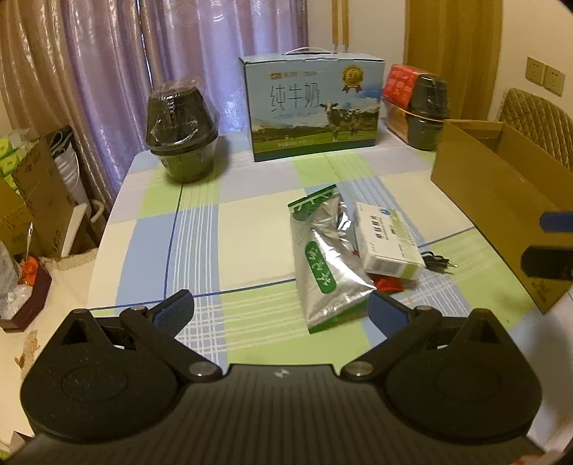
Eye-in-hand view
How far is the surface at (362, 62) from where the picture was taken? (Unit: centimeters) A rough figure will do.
42 cm
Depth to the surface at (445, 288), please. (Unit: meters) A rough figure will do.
0.29 m
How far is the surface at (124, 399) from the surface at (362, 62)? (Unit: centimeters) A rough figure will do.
55 cm
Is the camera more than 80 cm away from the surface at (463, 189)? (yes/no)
No
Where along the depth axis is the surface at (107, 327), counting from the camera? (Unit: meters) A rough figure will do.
0.08 m
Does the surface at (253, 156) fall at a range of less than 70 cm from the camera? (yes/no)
Yes
